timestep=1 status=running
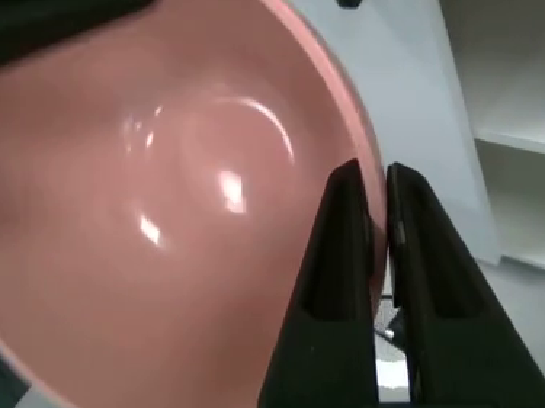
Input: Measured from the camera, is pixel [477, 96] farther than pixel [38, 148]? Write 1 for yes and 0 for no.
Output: 1
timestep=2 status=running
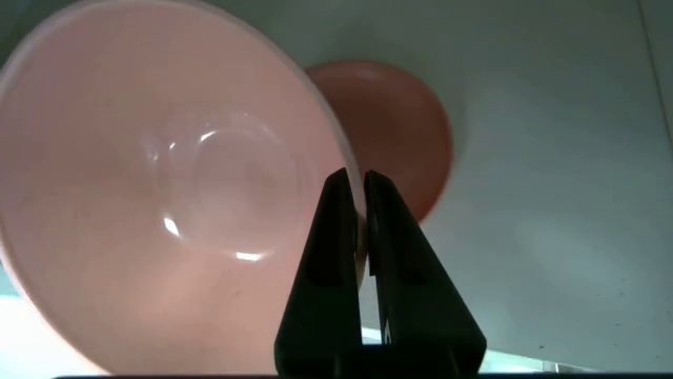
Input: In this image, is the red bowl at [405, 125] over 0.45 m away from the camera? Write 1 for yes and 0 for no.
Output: 0
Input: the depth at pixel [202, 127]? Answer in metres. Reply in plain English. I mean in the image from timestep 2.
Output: Pixel [202, 127] sits about 0.167 m away.
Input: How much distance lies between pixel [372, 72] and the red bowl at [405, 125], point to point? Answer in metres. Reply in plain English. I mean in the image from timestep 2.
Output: Around 0.046 m.
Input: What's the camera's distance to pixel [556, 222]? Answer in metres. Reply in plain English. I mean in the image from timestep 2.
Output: I'd estimate 0.187 m.
